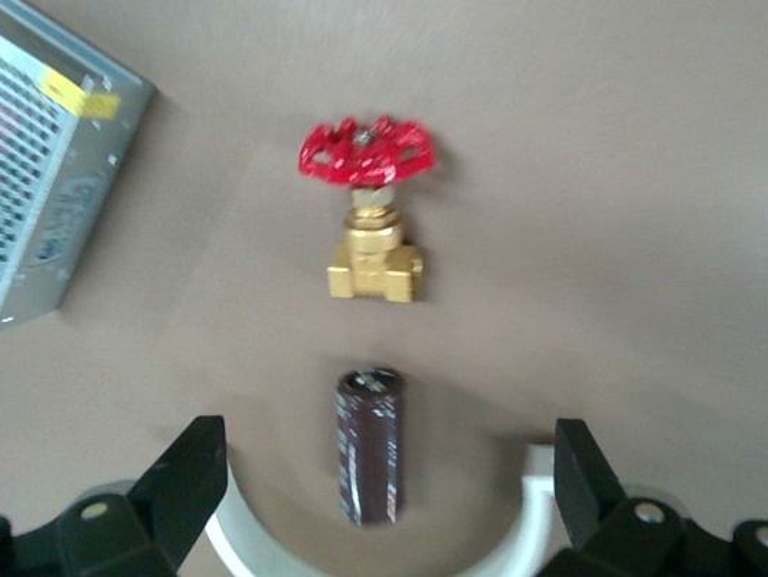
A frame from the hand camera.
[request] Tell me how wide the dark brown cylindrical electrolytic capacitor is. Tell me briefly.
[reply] Maybe 2.7 cm.
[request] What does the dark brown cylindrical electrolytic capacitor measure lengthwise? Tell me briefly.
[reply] Approximately 6.7 cm.
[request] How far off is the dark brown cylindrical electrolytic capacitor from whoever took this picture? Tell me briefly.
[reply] Maybe 23.6 cm.
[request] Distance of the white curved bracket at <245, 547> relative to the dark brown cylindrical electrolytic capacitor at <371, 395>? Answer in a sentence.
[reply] It comes to 11.0 cm.
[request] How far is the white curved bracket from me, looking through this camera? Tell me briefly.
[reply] Somewhere near 26.9 cm.
